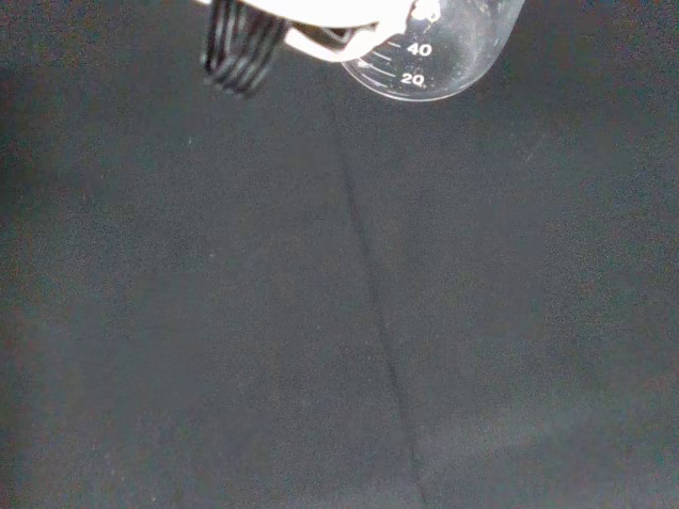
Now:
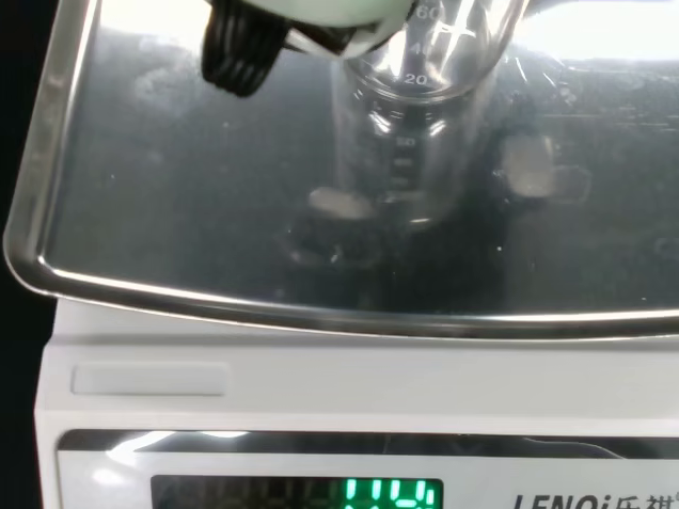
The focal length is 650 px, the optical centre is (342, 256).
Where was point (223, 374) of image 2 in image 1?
out of view
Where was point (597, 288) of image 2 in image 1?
out of view
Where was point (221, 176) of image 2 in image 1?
out of view
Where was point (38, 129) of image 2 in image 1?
out of view
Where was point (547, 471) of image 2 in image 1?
out of view
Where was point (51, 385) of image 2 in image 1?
out of view
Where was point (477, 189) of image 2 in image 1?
out of view
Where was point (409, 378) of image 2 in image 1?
out of view
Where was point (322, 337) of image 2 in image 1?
out of view
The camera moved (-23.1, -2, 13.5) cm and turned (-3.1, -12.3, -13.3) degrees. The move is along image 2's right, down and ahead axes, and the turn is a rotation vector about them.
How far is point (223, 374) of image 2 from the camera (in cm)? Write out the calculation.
Same point in image 1: out of view, so can't triangulate
Depth: about 17.4 cm
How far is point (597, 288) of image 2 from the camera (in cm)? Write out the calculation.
Same point in image 1: out of view, so can't triangulate
Depth: about 16.1 cm
